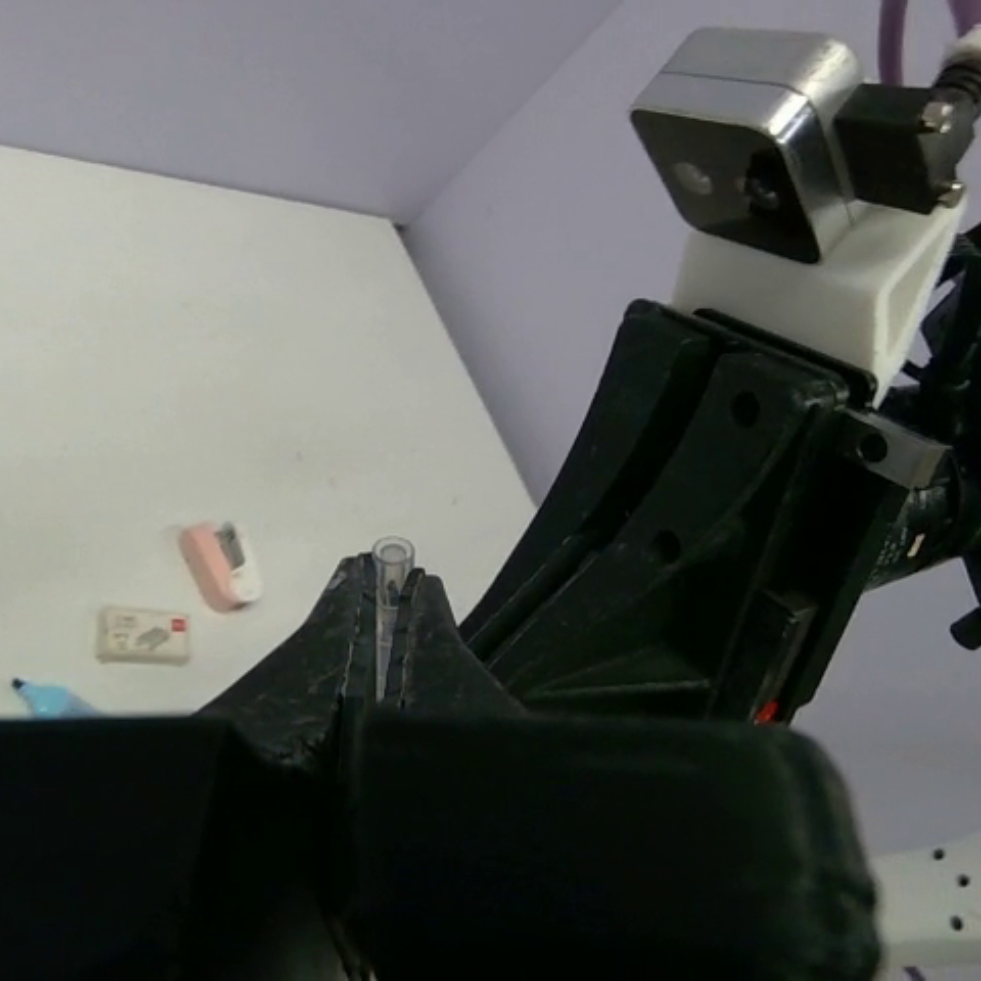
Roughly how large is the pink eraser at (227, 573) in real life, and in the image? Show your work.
True span ~ 6.3 cm
Edge pixels: (204, 524), (242, 606)
Apparent span = sqrt((242 - 204)**2 + (606 - 524)**2) = 90 px
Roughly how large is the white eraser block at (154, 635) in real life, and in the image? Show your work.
True span ~ 5.5 cm
Edge pixels: (99, 635), (189, 635)
Apparent span = 189 - 99 = 90 px
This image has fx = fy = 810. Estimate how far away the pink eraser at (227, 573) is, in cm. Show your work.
Distance from the camera = focal length * true span / apparent span = 810 * 6.3 / 90 = 56.7 cm
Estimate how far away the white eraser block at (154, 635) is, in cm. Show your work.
Distance from the camera = focal length * true span / apparent span = 810 * 5.5 / 90 = 49.5 cm
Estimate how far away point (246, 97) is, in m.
0.699
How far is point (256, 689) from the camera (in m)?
0.088
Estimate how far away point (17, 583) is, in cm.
47.6
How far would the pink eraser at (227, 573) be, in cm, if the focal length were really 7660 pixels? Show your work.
Distance from the camera = focal length * true span / apparent span = 7660 * 6.3 / 90 = 536.2 cm
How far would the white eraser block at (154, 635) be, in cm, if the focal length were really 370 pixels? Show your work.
Distance from the camera = focal length * true span / apparent span = 370 * 5.5 / 90 = 22.6 cm
